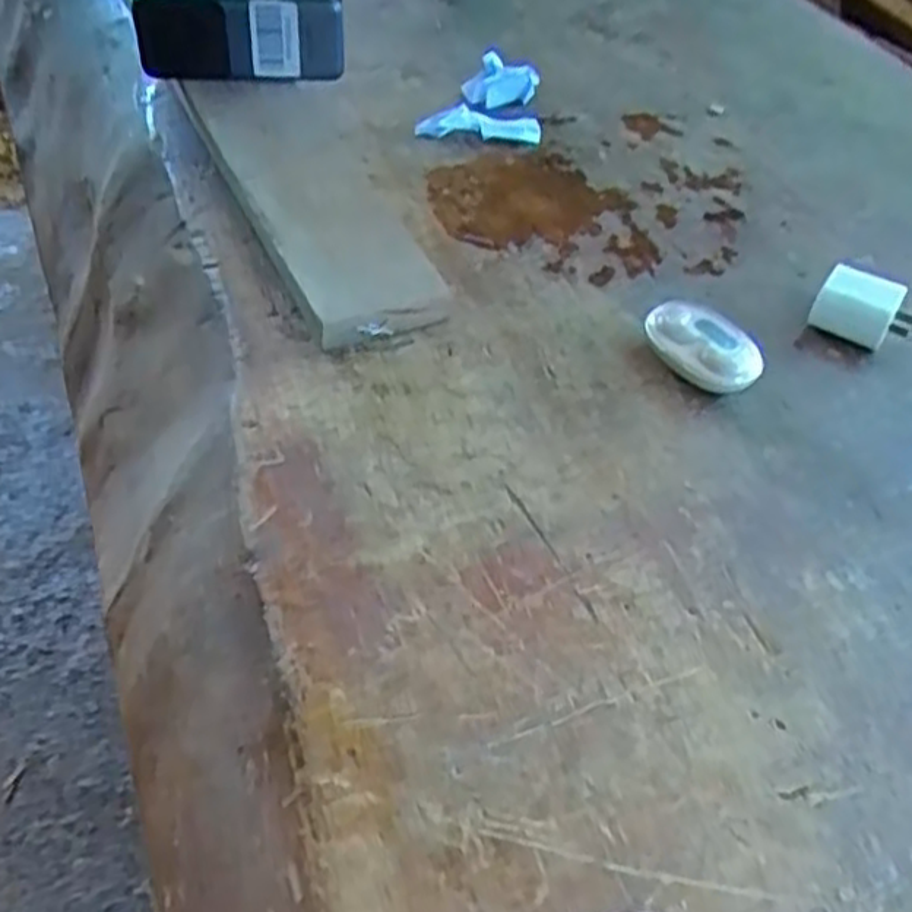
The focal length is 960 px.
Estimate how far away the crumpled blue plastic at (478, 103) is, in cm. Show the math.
Endpoints: (414, 127), (541, 127)
Physical size ≈ 8.6 cm
Size in pixels = 541 − 414 = 127 px
Depth = focal length × physical size ÷ size in pixels = 960 × 8.6 ÷ 127 = 65.0 cm
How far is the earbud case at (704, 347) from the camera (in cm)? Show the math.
Endpoints: (650, 310), (753, 383)
Physical size ≈ 6.4 cm
Size in pixels = √((753 − 650)² + (383 − 310)²) = 126 px
Depth = focal length × physical size ÷ size in pixels = 960 × 6.4 ÷ 126 = 48.8 cm
